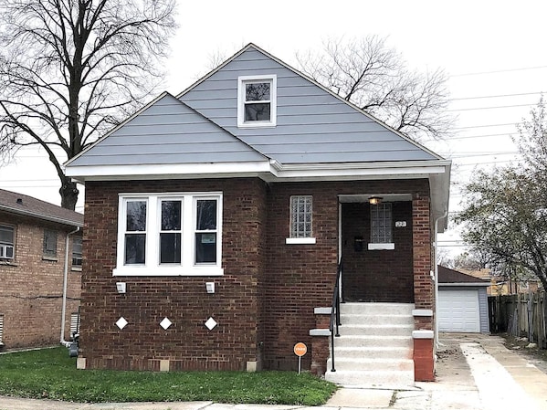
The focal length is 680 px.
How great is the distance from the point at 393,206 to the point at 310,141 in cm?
231

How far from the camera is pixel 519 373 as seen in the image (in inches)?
516

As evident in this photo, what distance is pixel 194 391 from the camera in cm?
1014

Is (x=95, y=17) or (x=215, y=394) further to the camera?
(x=95, y=17)

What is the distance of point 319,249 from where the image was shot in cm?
1320

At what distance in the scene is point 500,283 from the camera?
166ft

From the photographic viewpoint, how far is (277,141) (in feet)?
45.8

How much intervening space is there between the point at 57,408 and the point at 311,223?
6.03m

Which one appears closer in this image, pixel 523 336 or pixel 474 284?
pixel 523 336

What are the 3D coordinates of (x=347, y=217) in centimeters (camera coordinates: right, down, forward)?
(158, 27, 1458)

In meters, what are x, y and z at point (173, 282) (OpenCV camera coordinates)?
(-1.89, 1.46, 12.90)

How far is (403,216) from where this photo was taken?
14.4m

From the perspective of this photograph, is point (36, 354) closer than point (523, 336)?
Yes

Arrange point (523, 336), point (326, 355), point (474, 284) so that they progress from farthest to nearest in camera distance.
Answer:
1. point (474, 284)
2. point (523, 336)
3. point (326, 355)

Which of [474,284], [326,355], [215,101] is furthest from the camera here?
[474,284]

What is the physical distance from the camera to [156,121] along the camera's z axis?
1361cm

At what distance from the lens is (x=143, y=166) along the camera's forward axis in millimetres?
12966

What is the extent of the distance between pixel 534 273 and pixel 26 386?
22.0 meters

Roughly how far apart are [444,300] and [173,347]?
19670mm

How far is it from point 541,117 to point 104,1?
20369 millimetres

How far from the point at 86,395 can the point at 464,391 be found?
227 inches

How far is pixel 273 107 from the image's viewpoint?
14336 mm

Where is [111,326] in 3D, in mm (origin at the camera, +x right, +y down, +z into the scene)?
(-3078, 2313, 13026)
